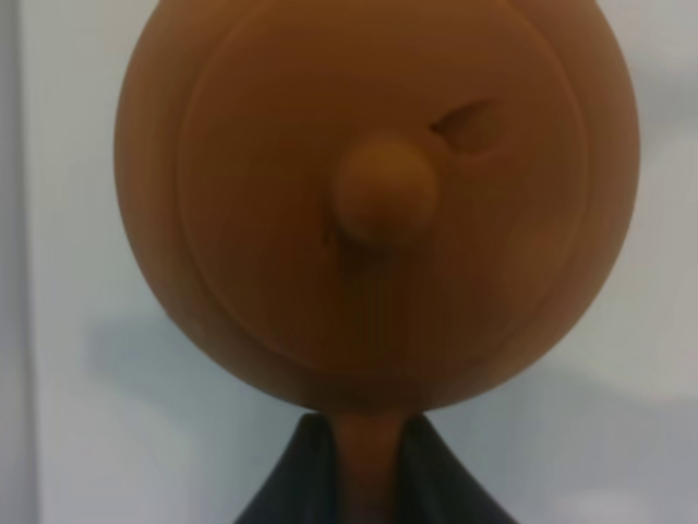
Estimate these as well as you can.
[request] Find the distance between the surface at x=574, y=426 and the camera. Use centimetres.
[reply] 21.2
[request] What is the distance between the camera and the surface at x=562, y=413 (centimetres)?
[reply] 21.3
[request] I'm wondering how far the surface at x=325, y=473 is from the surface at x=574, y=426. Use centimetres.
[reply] 13.9
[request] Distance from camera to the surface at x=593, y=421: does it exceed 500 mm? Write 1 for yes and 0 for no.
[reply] 0
